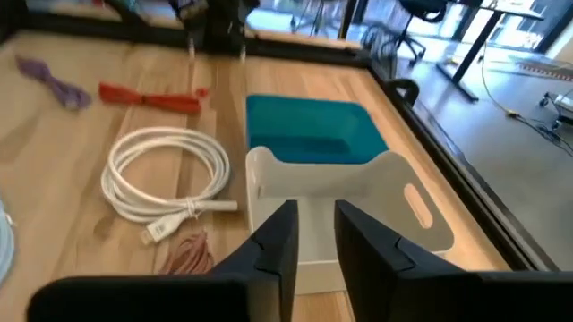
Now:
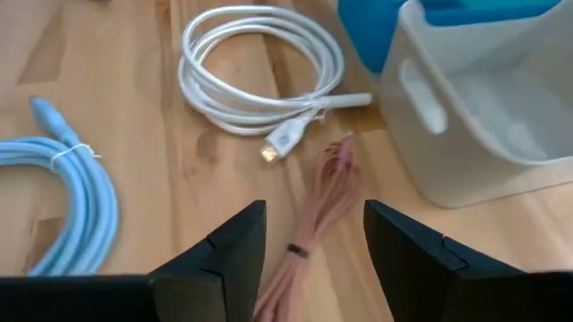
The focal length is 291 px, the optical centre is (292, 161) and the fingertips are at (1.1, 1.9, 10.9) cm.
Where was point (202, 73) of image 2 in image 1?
[115, 176]
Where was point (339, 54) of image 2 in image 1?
[228, 170]
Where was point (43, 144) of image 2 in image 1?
out of view
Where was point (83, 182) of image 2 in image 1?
out of view
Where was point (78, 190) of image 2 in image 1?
out of view
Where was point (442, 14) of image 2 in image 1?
[290, 156]
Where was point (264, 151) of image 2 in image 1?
[142, 235]
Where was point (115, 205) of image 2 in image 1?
[12, 254]
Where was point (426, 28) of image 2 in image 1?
[276, 163]
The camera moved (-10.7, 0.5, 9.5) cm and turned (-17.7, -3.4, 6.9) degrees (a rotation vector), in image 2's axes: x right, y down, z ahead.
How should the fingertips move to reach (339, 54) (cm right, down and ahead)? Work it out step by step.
Match in image 1: (228, 170)
Lens distortion: small
Corrected for the turn = (228, 170) rotated by (17.7, 3.4, -6.9) degrees = (240, 86)
Parallax in x = 240 − 339 = -99 px
Pixels from centre = 240 − 292 = -52 px
Depth = (focal length × move right − pixels from centre × move ahead) ÷ parallax = (291 × (-10.7) − (-52) × 9.5) ÷ (-99) = (-3113.7 − (-494)) ÷ (-99) = -2619.7 ÷ (-99) = 26.5 cm
Right of the camera = (x − centre x) × depth ÷ focal length = (339 − 292) × 26.5 ÷ 291 = 4.3 cm
Down from the camera = (y − centre y) × depth ÷ focal length = (54 − 161) × 26.5 ÷ 291 = -9.7 cm
From the fingertips = (right, down, depth) − fingertips = (4.3, -9.7, 26.5) − (1.1, 1.9, 10.9) = (3.2, -11.6, 15.6) cm
Between the fingers? no
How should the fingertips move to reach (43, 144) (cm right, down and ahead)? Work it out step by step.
Match in image 1: out of view, so can't triangulate
Depth by eye ≈ 19.2 cm
Right of the camera ≈ -16.7 cm
Down from the camera ≈ -1.1 cm
From the fingertips = (right, down, depth) − fingertips = (-16.7, -1.1, 19.2) − (1.1, 1.9, 10.9) = (-17.8, -3.0, 8.3) cm
Between the fingers? no
